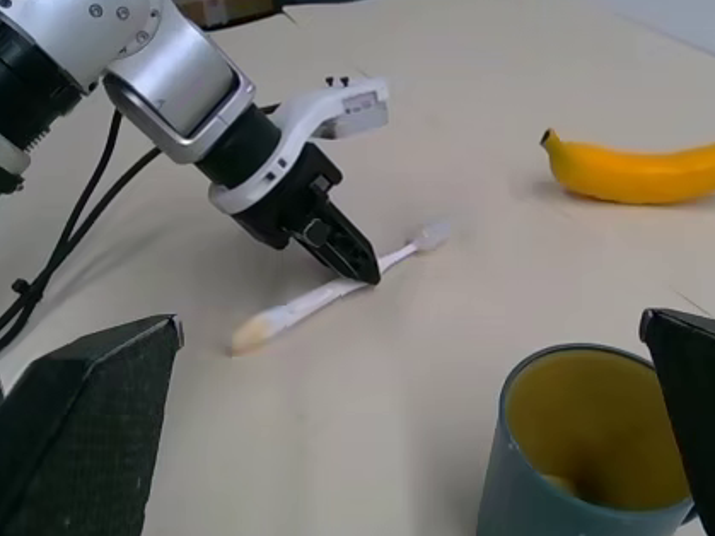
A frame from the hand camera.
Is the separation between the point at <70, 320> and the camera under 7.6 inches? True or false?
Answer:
false
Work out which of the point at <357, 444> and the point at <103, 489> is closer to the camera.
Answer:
the point at <103, 489>
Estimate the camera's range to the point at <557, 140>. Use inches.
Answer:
19.8 inches
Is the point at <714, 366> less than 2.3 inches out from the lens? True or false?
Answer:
false
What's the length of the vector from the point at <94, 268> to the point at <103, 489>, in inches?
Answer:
16.8 inches
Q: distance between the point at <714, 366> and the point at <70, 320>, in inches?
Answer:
16.5 inches
